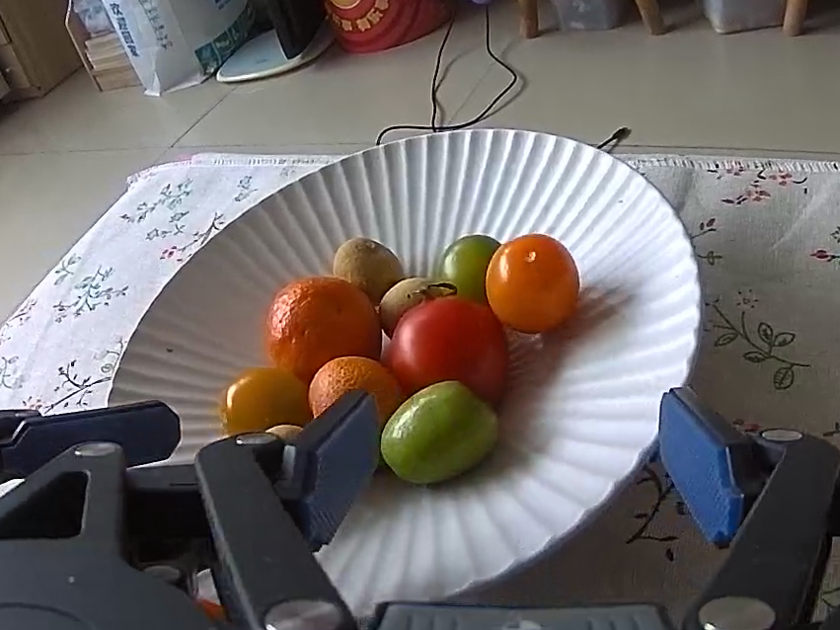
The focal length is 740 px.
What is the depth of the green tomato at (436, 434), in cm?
20.7
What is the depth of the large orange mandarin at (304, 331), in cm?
25.7
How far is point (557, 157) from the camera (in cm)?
28.1
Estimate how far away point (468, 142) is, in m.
0.302
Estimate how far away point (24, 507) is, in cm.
6.6
